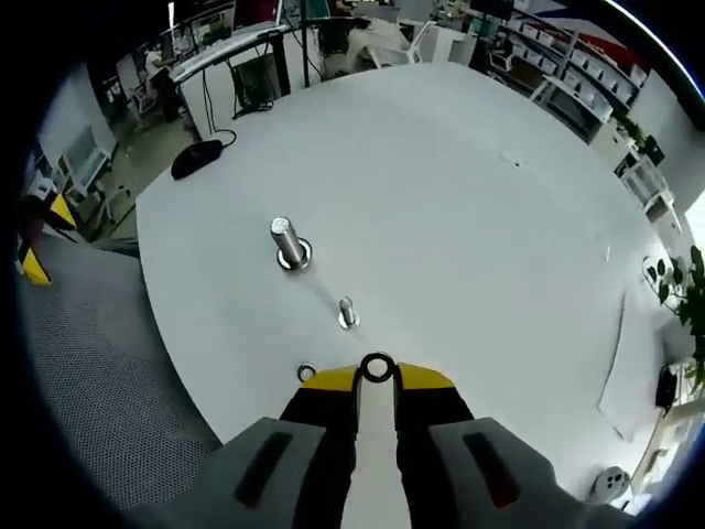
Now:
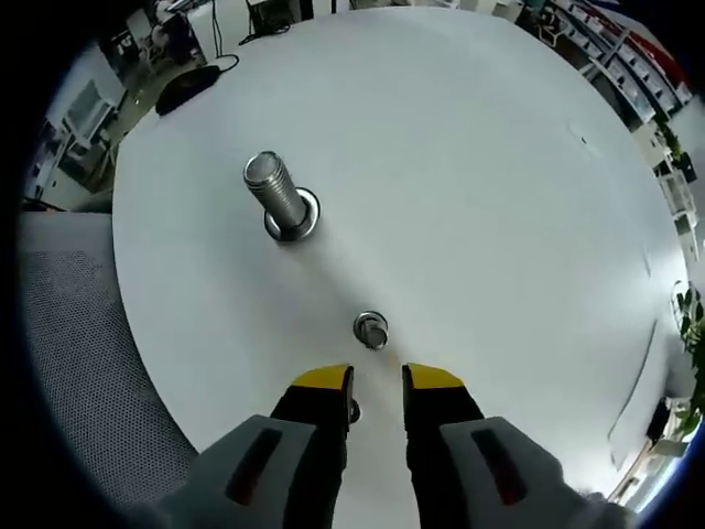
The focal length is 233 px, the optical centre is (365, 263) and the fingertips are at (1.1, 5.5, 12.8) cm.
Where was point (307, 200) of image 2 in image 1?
[303, 245]
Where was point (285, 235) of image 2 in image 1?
[292, 266]
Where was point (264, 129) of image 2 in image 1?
[266, 194]
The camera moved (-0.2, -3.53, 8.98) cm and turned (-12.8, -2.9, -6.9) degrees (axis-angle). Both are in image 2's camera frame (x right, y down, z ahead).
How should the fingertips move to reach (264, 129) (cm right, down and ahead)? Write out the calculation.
Match in image 1: (266, 194)
Lens distortion: too large to triangulate
Estimated depth ≈ 17.7 cm
Right of the camera ≈ -9.5 cm
Down from the camera ≈ -12.6 cm
From the fingertips = (right, down, depth) - fingertips = (-9.5, -12.6, 17.7) - (1.1, 5.5, 12.8) = (-10.6, -18.1, 4.9) cm
Between the fingers? no
